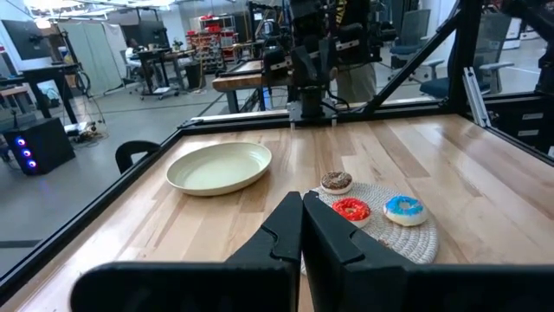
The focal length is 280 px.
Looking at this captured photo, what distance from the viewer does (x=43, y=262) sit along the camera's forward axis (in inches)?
14.42

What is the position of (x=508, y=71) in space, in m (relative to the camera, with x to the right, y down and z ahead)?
(2.563, -0.969, 3.094)

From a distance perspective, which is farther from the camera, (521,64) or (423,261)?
(521,64)

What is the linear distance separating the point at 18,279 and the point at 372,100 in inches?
30.21

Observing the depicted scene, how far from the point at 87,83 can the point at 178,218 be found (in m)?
5.090

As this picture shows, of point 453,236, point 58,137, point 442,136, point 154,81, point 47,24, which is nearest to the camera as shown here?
point 453,236

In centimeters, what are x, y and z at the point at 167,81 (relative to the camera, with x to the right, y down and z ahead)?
(-201.2, -139.3, 503.7)

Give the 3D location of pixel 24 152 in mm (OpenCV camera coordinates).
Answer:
(-2587, -63, 2819)

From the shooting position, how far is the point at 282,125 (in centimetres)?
78.0

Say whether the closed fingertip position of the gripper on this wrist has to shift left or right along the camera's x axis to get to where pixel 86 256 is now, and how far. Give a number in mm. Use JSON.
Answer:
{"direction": "left", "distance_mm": 269}

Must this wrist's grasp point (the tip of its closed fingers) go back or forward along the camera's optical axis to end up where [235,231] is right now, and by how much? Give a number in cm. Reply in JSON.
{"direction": "forward", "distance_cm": 28.4}

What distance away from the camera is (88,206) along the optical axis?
0.461 meters

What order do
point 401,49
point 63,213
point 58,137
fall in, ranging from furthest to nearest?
point 401,49 → point 58,137 → point 63,213

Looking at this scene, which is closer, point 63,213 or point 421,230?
point 421,230

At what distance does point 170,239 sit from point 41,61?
14.511 feet

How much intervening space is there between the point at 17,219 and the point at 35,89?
6.527 ft

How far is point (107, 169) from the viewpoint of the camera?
2.817 m

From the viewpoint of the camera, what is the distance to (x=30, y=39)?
3406 millimetres

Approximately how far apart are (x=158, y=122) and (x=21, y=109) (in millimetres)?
1612

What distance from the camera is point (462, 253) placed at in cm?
31.5

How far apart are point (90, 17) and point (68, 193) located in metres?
3.407

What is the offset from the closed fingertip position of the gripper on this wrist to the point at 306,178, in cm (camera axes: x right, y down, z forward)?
(4.0, 1.7, 39.7)

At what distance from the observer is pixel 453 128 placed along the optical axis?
63.9cm

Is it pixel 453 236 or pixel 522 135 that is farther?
pixel 522 135

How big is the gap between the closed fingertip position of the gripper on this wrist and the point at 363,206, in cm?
27.9

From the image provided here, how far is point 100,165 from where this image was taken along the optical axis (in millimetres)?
2934

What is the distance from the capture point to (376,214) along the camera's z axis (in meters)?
0.384
